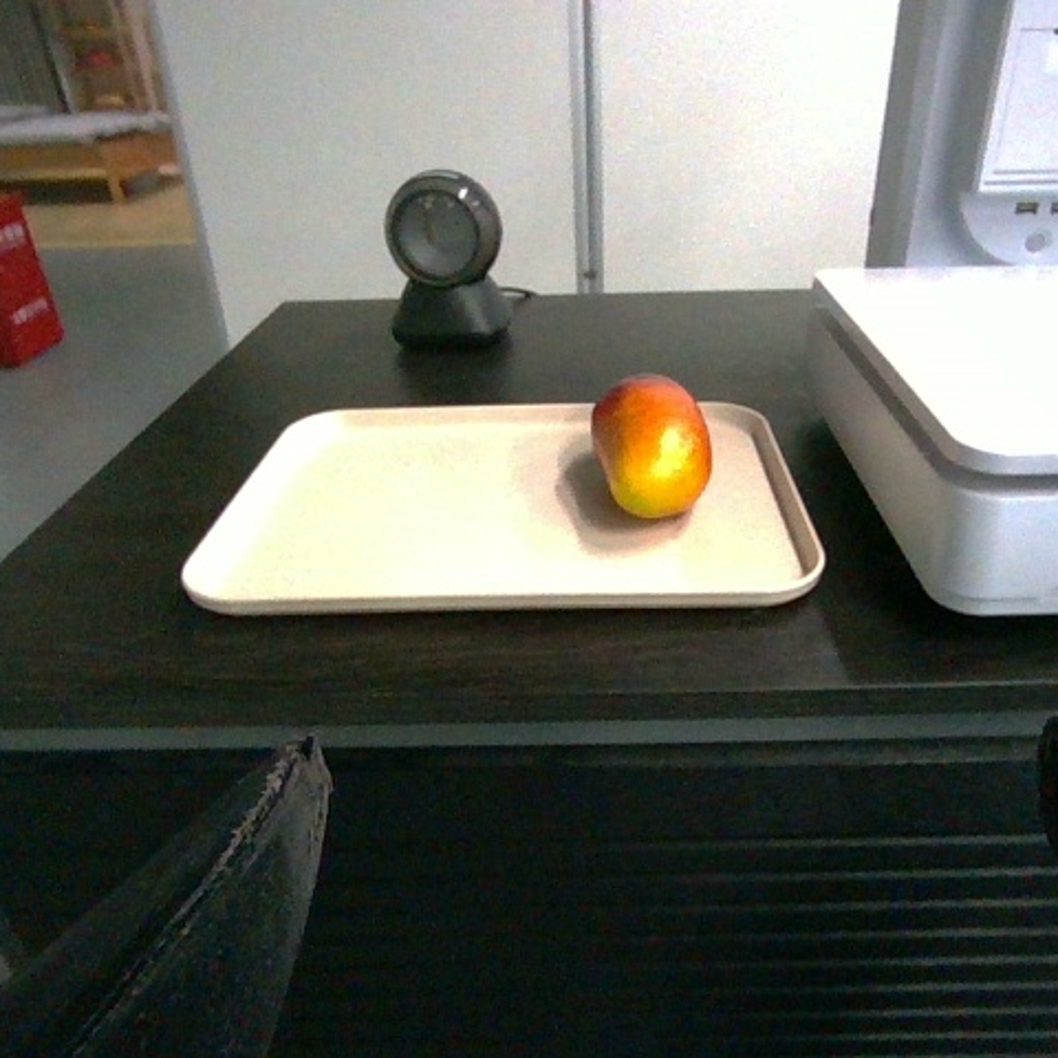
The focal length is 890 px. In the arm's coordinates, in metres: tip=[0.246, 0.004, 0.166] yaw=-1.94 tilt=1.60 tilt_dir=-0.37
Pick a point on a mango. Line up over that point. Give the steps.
Mango: pixel (649, 441)
Spot straight below the gripper: below the image
Offset right in the image ≈ 0.019 m
Offset up in the image ≈ 0.336 m
Image right, in the arm's axes = (cos(yaw), sin(yaw)) = (cos(-1.94), sin(-1.94)) = (-0.361, -0.933)
Image up, in the arm's axes = (-sin(yaw), cos(yaw)) = (0.933, -0.361)
Move = offset right * image right + offset up * image up = 0.019 * (-0.361, -0.933) + 0.336 * (0.933, -0.361) = (0.307, -0.139) m
Target = tip + move = (0.246, 0.004) + (0.307, -0.139) = (0.553, -0.135) m
Length of the move = sqrt(0.307^2 + (-0.139)^2) = 0.337 m
Already lined up (within 0.02 m)? 0.337 >= 0.02, so no
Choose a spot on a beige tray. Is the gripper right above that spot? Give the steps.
Beige tray: pixel (426, 519)
Spot straight below the gripper: below the image
Offset right in the image ≈ -0.098 m
Offset up in the image ≈ 0.347 m
Image right, in the arm's axes = (cos(yaw), sin(yaw)) = (cos(-1.94), sin(-1.94)) = (-0.361, -0.933)
Image up, in the arm's axes = (-sin(yaw), cos(yaw)) = (0.933, -0.361)
Move = offset right * image right + offset up * image up = -0.098 * (-0.361, -0.933) + 0.347 * (0.933, -0.361) = (0.359, -0.034) m
Target = tip + move = (0.246, 0.004) + (0.359, -0.034) = (0.605, -0.030) m
Length of the move = sqrt(0.359^2 + (-0.034)^2) = 0.361 m
Lined up (within 0.02 m)? 0.361 >= 0.02, so no
